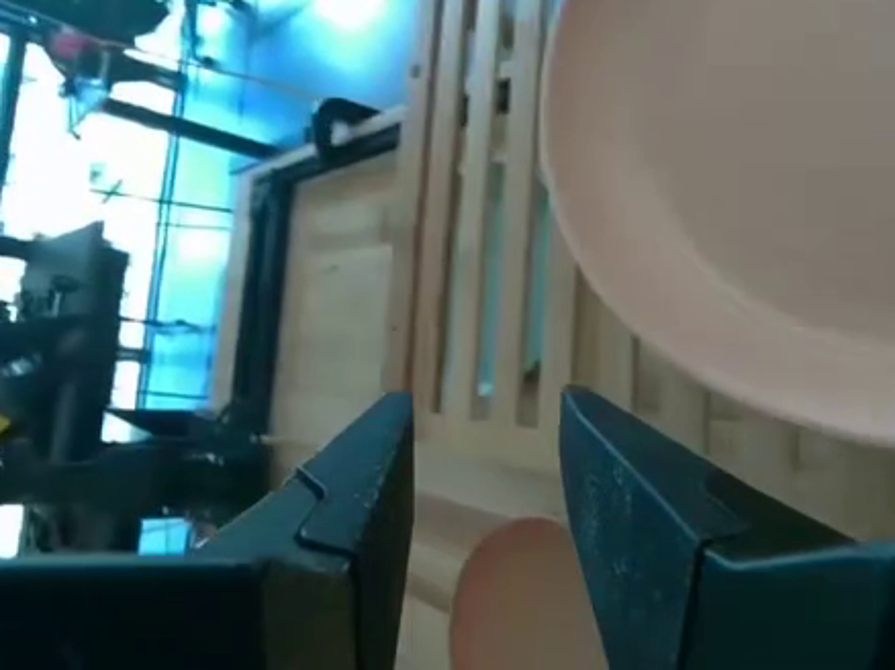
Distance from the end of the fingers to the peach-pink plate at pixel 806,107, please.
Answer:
16.1 centimeters
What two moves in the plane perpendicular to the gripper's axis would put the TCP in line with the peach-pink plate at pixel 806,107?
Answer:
right: 10.6 centimeters, up: 4.1 centimeters
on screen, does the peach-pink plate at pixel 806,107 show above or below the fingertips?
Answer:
above
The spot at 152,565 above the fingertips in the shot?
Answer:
no
